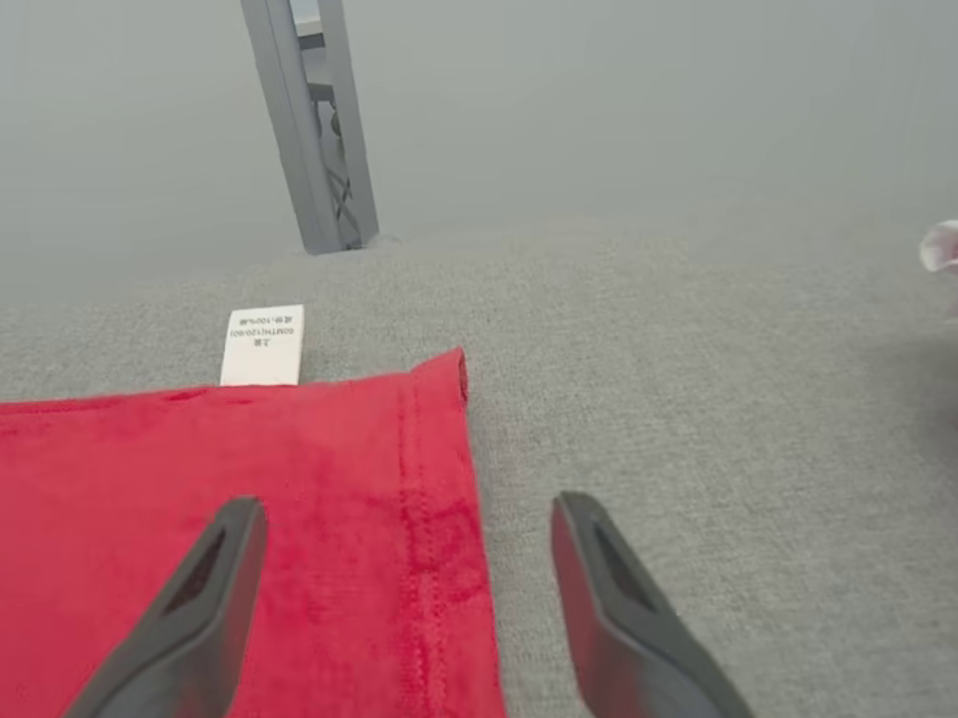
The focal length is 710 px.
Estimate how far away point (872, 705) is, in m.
0.138
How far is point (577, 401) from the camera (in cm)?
22.0
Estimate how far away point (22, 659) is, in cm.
16.2
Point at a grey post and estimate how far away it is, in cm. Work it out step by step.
Location: (290, 71)
Edge pixels: (257, 68), (349, 53)
Span in pixels = √((349 − 257)² + (68 − 53)²) = 93 px
Actual span ≈ 7.5 cm
Depth = focal length × actual span / span in pixels = 710 × 7.5 / 93 = 57.3 cm
